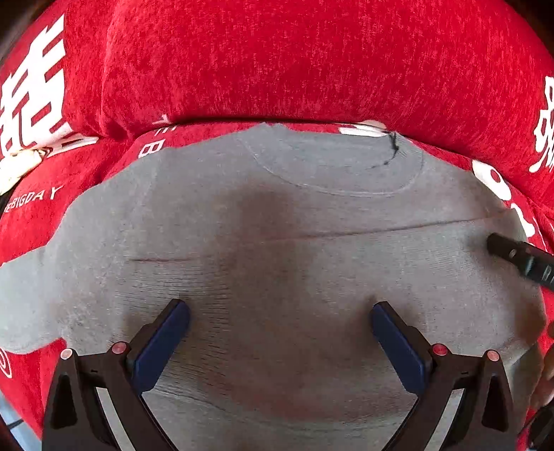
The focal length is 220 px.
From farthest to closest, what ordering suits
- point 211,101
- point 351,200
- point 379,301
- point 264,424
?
point 211,101, point 351,200, point 379,301, point 264,424

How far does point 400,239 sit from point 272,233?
0.264 ft

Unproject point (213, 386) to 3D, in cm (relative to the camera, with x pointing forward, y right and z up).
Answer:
(8.5, -3.2, -8.0)

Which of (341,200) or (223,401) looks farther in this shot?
(341,200)

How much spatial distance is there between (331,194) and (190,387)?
0.472ft

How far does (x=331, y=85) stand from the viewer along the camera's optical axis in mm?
176

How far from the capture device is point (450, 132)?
18.3 centimetres

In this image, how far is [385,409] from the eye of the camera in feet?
0.242

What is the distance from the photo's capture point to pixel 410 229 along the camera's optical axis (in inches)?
4.91

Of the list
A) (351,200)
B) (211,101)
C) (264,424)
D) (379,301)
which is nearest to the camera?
(264,424)

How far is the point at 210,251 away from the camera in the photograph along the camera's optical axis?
0.412 ft

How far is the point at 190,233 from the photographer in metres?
0.133

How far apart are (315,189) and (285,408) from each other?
0.433 ft

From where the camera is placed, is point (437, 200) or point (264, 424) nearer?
point (264, 424)

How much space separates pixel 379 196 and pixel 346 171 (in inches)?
1.18

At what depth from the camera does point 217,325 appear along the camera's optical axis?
0.339 feet

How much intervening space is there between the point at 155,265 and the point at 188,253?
0.082ft

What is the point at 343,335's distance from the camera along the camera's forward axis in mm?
98

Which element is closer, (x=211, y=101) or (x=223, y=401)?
(x=223, y=401)

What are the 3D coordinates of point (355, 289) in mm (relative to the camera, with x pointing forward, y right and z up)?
(110, 42, -34)

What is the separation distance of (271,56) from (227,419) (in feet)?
0.862

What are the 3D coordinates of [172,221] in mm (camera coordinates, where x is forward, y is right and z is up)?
(137, -71, 3)

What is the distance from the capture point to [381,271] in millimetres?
114
